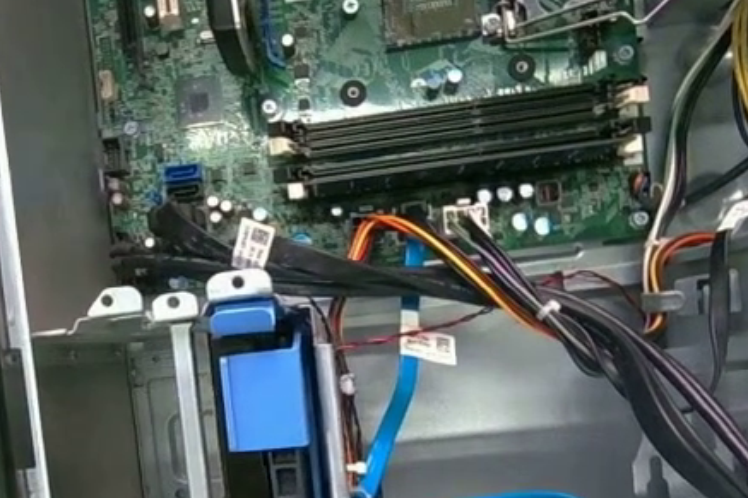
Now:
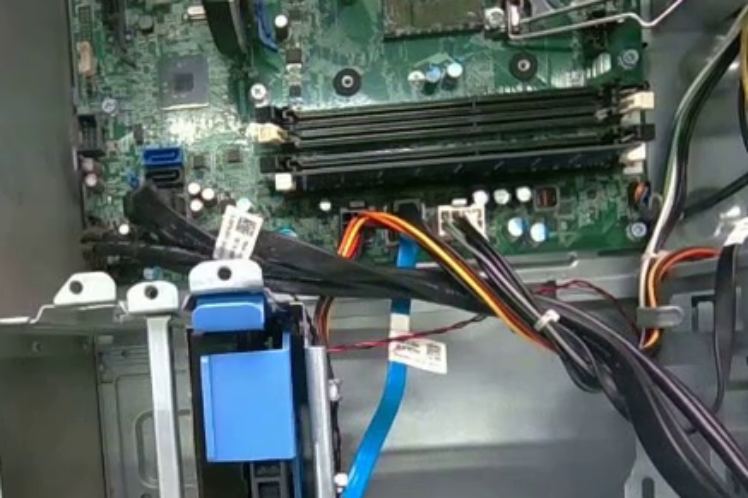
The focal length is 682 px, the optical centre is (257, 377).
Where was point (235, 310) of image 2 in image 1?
[248, 315]
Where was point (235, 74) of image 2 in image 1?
[247, 91]
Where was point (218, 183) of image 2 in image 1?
[235, 195]
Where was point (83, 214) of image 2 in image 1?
[111, 230]
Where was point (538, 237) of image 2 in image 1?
[542, 230]
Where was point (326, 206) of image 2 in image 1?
[337, 211]
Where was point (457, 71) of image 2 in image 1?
[458, 76]
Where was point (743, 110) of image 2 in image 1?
[737, 99]
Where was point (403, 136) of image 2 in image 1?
[408, 141]
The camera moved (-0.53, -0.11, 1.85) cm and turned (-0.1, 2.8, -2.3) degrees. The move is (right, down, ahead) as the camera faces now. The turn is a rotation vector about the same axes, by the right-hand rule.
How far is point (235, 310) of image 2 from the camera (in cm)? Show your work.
Match in image 1: (248, 315)
Lens distortion: small
Without the rotation = (248, 315) rotated by (0.1, -2.8, 2.3) degrees = (217, 313)
Disparity in x = 217 − 235 = -18 px
Pixels from centre = 217 − 257 = -40 px
Depth = (focal length × move right − pixels from centre × move ahead) ÷ disparity = (682 × (-0.53) − (-40) × 1.85) ÷ (-18) = (-361.46 − (-74)) ÷ (-18) = -287.46 ÷ (-18) = 16.0 cm
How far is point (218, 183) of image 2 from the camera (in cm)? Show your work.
Match in image 1: (235, 195)
Lens distortion: small
Without the rotation = (235, 195) rotated by (0.1, -2.8, 2.3) degrees = (209, 192)
Disparity in x = 209 − 218 = -9 px, too small to triangulate
Estimated depth ≈ 29.9 cm
